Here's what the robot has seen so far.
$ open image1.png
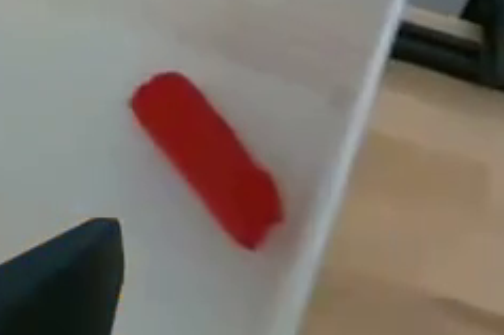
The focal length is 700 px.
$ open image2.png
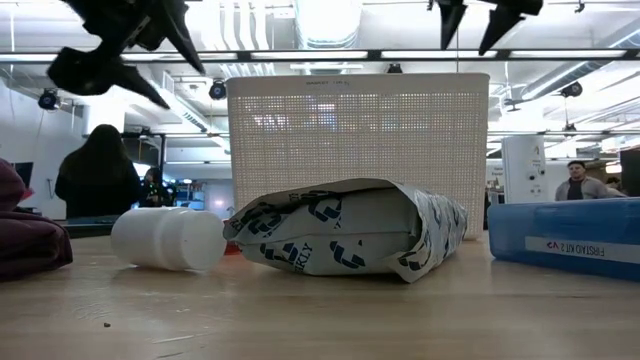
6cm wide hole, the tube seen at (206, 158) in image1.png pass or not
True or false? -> true
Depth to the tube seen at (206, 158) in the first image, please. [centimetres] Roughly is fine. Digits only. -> 40
